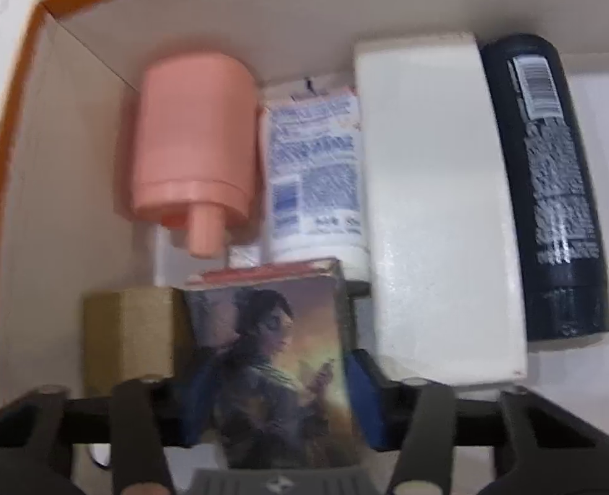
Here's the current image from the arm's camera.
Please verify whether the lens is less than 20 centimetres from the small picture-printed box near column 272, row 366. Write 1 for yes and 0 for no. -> 1
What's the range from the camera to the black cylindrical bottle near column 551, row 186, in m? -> The camera is 0.167 metres from the black cylindrical bottle near column 551, row 186.
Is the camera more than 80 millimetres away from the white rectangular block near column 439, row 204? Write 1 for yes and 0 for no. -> 1
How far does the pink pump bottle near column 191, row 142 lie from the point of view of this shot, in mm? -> It's 185 millimetres away.
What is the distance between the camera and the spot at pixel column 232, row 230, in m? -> 0.211 metres.
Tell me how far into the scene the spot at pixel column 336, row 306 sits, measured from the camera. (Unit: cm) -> Around 13.5 centimetres.
